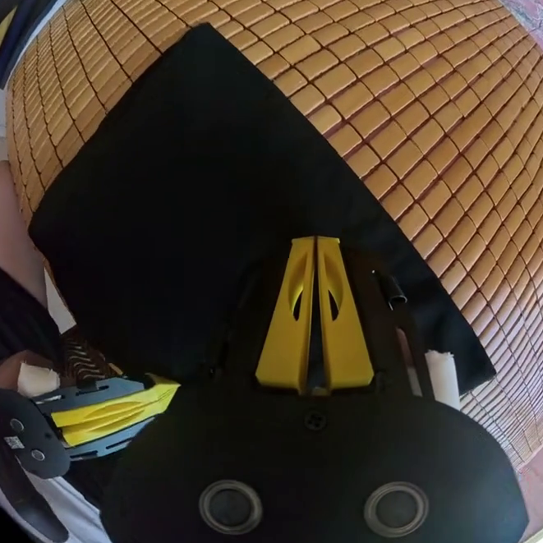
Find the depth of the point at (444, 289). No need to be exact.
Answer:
0.16m
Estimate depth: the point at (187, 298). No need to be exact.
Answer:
0.18m
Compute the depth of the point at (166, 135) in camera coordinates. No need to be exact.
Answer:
0.15m
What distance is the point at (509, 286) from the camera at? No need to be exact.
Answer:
0.16m
